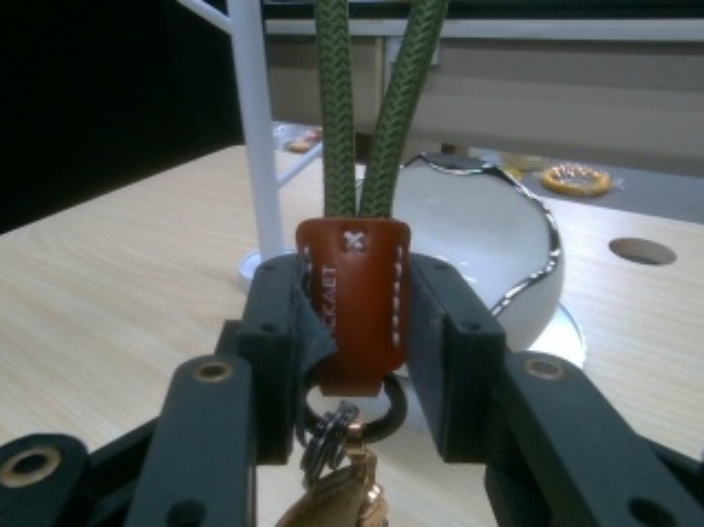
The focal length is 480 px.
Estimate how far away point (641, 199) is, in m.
1.764
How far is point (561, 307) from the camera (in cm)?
31.3
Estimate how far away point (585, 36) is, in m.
1.264
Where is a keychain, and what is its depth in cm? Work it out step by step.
Location: (354, 300)
Endpoints: (301, 256), (408, 266)
Span in pixels = √((408 − 301)² + (266 − 256)²) = 107 px
Physical span ≈ 1.9 cm
Distance = focal length × physical span ÷ span in pixels = 480 × 1.9 ÷ 107 = 8.5 cm
